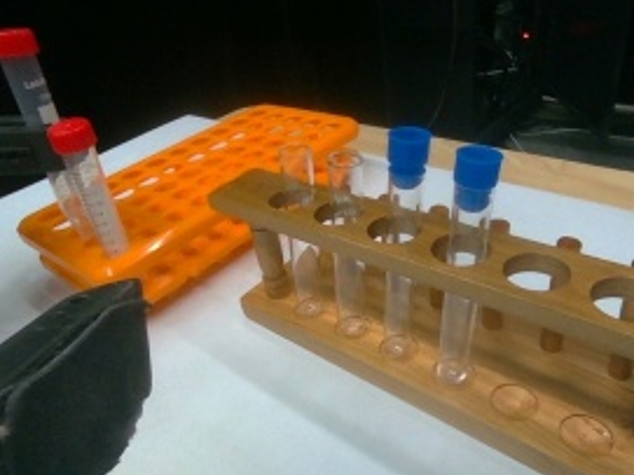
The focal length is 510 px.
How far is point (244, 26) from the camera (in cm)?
154.7
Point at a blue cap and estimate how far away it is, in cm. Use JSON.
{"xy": [408, 136], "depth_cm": 19.1}
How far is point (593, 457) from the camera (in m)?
0.194
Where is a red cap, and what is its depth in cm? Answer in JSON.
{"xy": [10, 43], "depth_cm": 24.3}
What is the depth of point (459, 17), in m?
1.420
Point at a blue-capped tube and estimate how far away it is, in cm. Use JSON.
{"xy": [480, 160], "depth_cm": 17.2}
